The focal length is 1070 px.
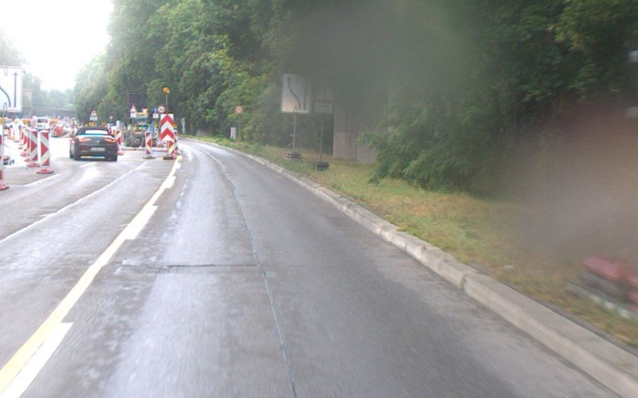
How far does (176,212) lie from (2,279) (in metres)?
7.98

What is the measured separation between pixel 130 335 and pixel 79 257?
4.55 meters

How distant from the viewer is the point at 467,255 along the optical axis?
11455 millimetres

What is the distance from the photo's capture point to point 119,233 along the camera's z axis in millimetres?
14809

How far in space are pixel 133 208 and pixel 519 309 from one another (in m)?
11.8

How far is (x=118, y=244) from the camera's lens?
13512mm

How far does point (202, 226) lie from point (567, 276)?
7542 mm

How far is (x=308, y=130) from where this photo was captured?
65670 mm

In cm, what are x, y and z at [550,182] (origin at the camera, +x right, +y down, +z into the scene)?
(490, -34, 2297)

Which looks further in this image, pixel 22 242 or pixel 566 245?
pixel 22 242

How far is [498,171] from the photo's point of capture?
2778 centimetres

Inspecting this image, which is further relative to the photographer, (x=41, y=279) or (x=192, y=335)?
(x=41, y=279)

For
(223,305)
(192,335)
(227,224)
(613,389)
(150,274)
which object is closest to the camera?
(613,389)

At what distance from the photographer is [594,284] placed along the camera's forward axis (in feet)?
28.7

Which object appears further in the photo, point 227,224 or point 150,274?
point 227,224

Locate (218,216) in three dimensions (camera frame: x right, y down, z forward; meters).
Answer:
(-1.68, 0.27, 17.85)

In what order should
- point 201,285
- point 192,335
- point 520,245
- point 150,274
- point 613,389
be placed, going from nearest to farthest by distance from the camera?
point 613,389
point 192,335
point 201,285
point 150,274
point 520,245

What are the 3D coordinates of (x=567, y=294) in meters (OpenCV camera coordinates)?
(2.03, 0.74, 8.92)

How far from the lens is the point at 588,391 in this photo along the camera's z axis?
641 centimetres

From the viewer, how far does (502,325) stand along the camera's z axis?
858 centimetres

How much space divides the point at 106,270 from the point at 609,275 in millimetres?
5042

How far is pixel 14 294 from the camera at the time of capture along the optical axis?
31.0 feet

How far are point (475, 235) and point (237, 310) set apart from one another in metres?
4.38
